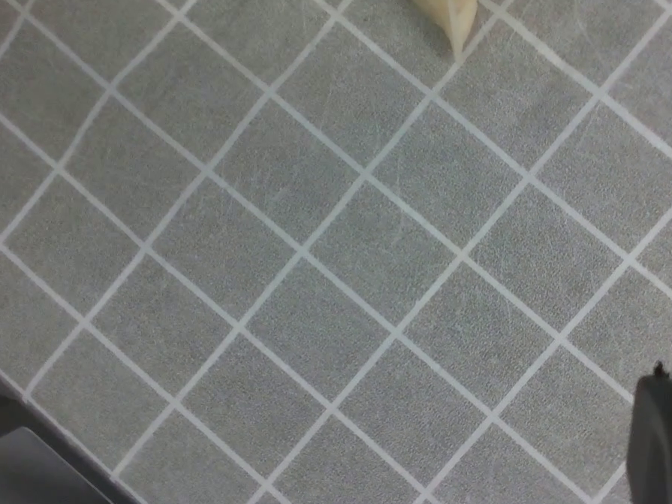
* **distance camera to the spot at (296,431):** 0.269 meters.
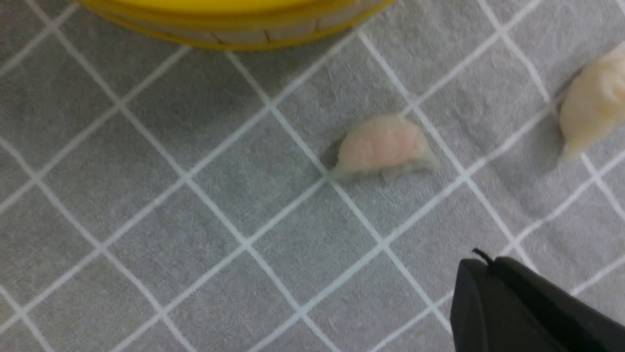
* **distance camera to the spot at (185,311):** 0.201 meters.
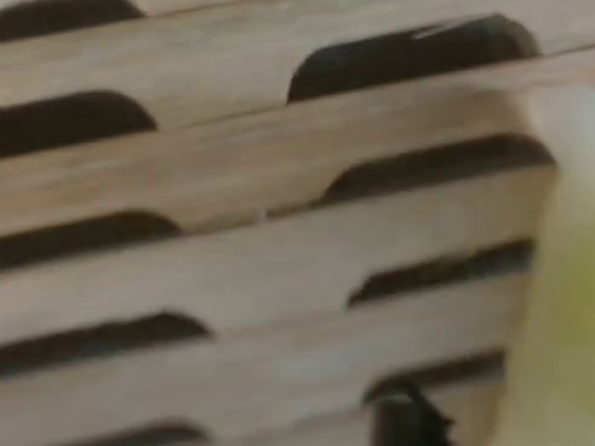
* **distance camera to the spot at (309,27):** 0.147 meters.
